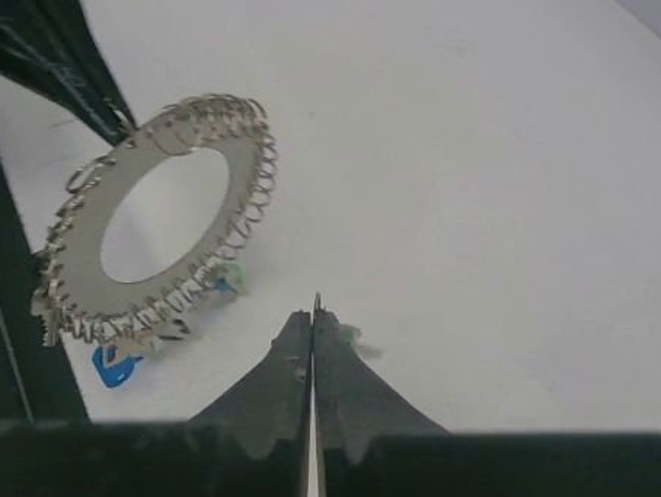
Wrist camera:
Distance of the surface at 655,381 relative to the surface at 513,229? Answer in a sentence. Between the surface at 513,229 and the surface at 655,381, the distance is 6.3 inches.
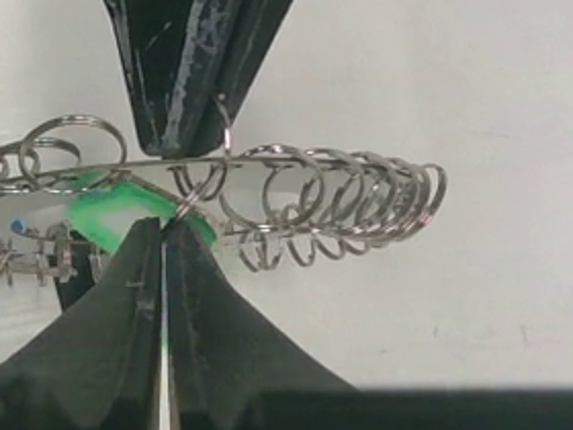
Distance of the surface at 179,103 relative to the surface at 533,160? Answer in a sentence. Between the surface at 533,160 and the surface at 179,103, the distance is 11.6 inches.
